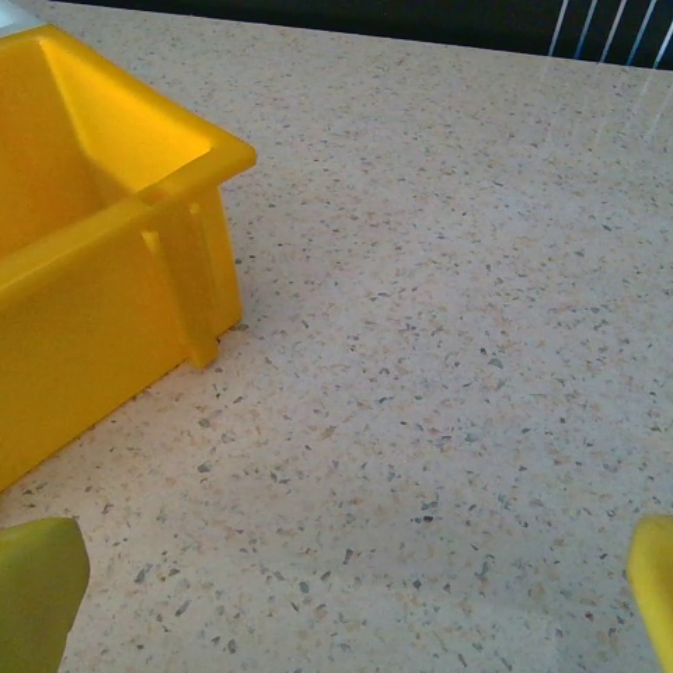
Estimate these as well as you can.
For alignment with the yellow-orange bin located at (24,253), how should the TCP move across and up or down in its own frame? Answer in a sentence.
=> Lining up the fingers on the yellow-orange bin located at (24,253) means moving them 8.0 cm to the left and 3.3 cm up.
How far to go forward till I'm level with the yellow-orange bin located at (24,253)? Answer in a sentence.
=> Only counting the approach direction, the yellow-orange bin located at (24,253) is forward of the fingertip plane by 6.0 cm.
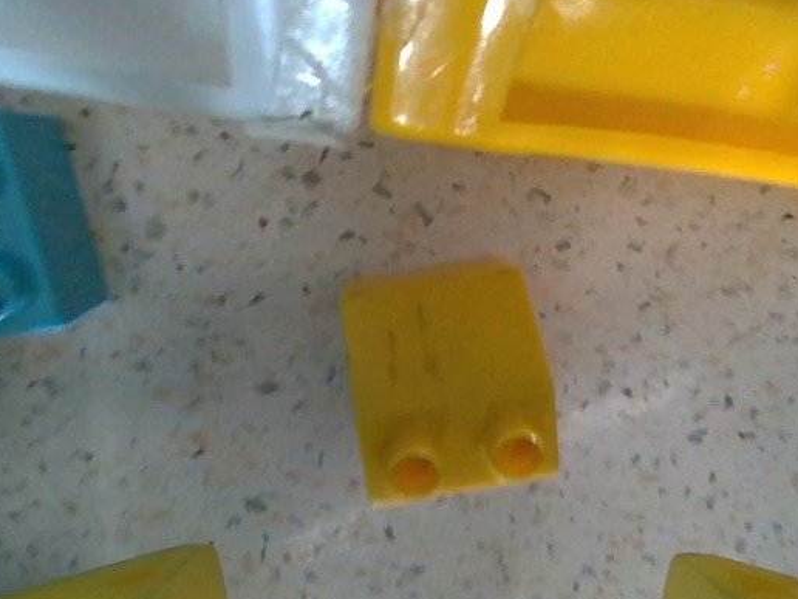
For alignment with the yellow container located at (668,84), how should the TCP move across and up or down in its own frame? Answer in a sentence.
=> Lining up the fingers on the yellow container located at (668,84) means moving them 2.6 cm to the right and 7.0 cm up.
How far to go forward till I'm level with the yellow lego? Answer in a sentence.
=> Only counting the approach direction, the yellow lego is forward of the fingertip plane by 1.5 cm.
